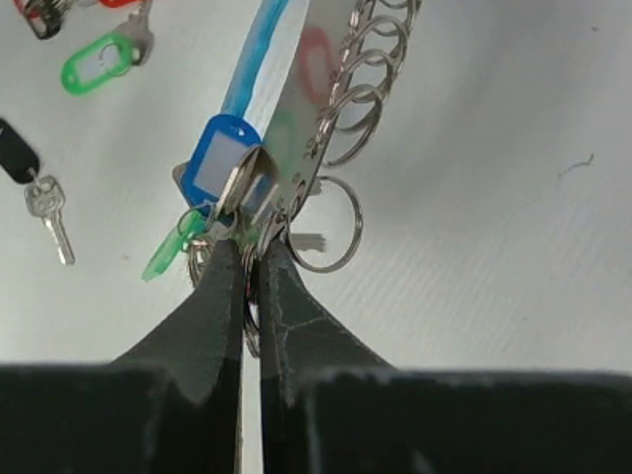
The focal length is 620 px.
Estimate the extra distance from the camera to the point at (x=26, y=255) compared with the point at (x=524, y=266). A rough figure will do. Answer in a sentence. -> I'd say 73 millimetres.
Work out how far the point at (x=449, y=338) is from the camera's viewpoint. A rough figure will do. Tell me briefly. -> Maybe 304 millimetres.
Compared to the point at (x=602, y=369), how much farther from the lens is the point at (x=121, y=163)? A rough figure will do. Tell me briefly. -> Roughly 48 millimetres.
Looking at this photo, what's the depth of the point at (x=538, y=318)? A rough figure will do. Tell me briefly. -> Approximately 292 millimetres.
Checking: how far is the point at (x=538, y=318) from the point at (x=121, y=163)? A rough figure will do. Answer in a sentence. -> My estimate is 225 millimetres.
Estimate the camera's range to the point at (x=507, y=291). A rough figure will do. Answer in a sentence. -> The point at (x=507, y=291) sits about 294 millimetres away.
